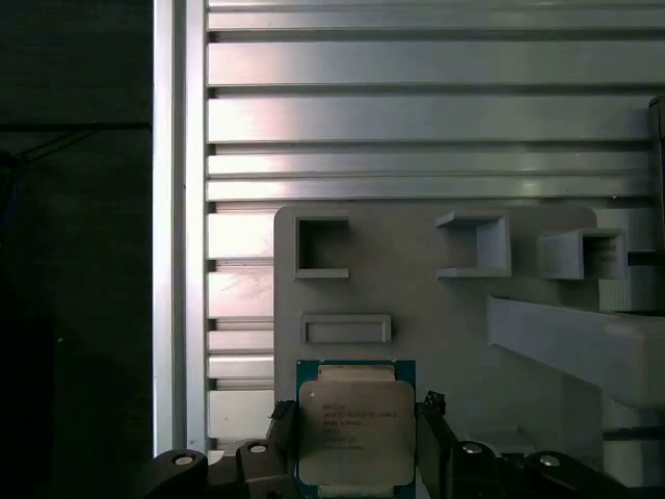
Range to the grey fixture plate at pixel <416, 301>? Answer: 271 mm from the camera.
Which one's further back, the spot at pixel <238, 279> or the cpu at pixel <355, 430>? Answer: The spot at pixel <238, 279> is more distant.
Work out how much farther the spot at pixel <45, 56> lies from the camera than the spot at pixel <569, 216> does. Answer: Roughly 862 mm.
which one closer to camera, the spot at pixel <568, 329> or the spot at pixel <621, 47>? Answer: The spot at pixel <568, 329> is closer to the camera.
